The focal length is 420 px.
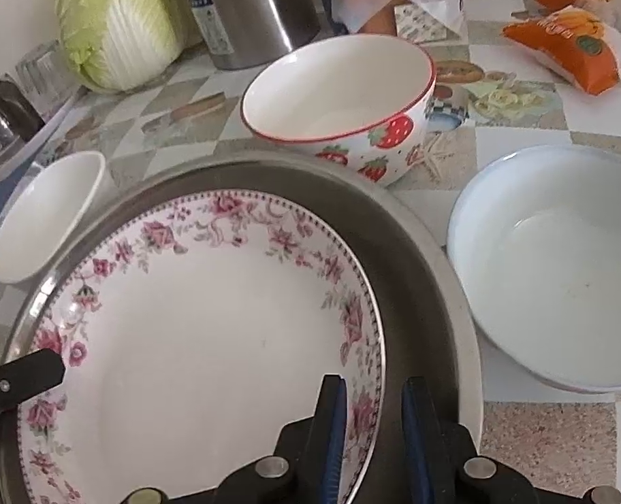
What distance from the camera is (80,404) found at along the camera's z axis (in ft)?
0.585

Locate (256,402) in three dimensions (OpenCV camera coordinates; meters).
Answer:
(-0.023, 0.061, 0.161)

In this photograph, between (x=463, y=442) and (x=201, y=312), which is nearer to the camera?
(x=463, y=442)

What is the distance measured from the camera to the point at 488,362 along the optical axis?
0.172m

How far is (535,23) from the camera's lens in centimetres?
26.8

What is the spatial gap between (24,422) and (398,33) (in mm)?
395

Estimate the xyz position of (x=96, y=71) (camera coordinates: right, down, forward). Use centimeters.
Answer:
(-25.3, -20.9, 40.7)

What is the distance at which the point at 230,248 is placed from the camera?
200 millimetres

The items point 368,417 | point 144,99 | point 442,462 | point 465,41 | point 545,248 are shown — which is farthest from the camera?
point 144,99

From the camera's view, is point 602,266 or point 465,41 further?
point 465,41

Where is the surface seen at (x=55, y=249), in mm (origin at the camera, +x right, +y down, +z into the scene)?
(-152, -4, 215)

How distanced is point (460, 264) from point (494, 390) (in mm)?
65

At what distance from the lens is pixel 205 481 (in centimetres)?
14.8

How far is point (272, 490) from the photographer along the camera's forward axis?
7.0 centimetres

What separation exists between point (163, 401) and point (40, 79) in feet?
1.962

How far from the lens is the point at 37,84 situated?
0.517 meters

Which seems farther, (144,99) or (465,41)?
(144,99)

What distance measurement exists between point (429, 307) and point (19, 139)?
0.614 m

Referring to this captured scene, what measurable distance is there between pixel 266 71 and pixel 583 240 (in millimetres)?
212

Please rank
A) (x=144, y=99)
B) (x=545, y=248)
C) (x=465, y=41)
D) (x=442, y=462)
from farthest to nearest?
(x=144, y=99) > (x=465, y=41) > (x=545, y=248) > (x=442, y=462)

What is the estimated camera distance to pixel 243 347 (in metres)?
0.176

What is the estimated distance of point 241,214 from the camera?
19.3 cm

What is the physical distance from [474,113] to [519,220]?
129 millimetres
